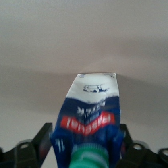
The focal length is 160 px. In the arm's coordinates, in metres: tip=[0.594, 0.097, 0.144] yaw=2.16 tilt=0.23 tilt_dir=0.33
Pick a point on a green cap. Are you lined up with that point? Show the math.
Green cap: pixel (90, 158)
Where the gripper would land: (86, 131)
Error right in the picture ≈ 0.007 m
Error up in the picture ≈ 0.002 m
Picture right, in the arm's axes = (cos(yaw), sin(yaw)) = (cos(2.16), sin(2.16)) = (-0.556, 0.831)
Picture up, in the arm's axes = (-sin(yaw), cos(yaw)) = (-0.831, -0.556)
Move = error right * picture right + error up * picture up = 0.007 * (-0.556, 0.831) + 0.002 * (-0.831, -0.556) = (-0.006, 0.005) m
Target = tip + move = (0.594, 0.097) + (-0.006, 0.005) = (0.588, 0.102) m
Distance to move = sqrt((-0.006)^2 + 0.005^2) = 0.008 m
Lined up (within 0.02 m)? 0.008 < 0.02, so yes
